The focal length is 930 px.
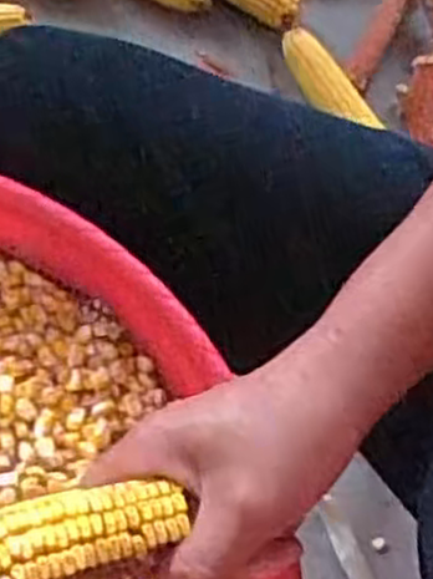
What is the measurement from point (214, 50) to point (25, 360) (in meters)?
0.64

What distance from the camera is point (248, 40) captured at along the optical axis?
1.03 meters

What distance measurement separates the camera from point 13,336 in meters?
0.49

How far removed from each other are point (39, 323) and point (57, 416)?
0.05m

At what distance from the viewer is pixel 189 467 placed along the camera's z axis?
362 millimetres

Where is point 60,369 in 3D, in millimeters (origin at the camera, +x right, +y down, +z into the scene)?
(-80, 41, 478)

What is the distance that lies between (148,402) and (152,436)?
10.2 centimetres

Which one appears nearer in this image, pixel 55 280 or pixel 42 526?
pixel 42 526

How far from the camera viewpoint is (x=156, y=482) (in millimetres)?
364

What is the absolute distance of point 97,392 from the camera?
474mm

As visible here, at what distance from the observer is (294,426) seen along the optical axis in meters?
0.35

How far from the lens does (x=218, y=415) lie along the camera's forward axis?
1.195ft

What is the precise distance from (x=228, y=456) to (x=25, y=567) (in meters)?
0.08

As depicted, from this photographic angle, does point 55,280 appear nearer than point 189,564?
No

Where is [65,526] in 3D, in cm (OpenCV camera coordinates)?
(-5.5, 8.5, 34.0)

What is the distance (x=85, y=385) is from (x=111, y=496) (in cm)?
12.5

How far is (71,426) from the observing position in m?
0.46

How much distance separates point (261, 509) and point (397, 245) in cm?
11.6

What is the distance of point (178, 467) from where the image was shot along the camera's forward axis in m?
0.36

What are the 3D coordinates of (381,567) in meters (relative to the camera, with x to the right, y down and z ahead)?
(0.144, 0.243, 0.833)
